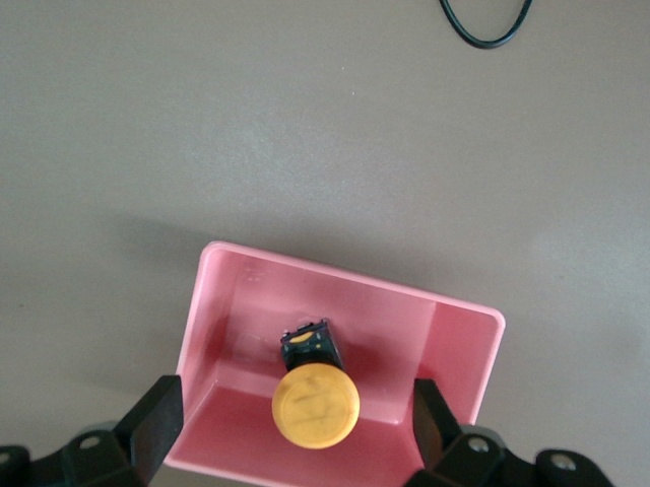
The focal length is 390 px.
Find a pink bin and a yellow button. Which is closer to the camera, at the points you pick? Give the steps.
Pink bin: at (398, 334), depth ~ 25.3 cm
Yellow button: at (317, 401), depth ~ 17.2 cm
Depths: 17.2 < 25.3
Closer: yellow button
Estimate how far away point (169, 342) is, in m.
0.25
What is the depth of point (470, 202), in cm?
24.9
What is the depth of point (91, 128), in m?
0.23
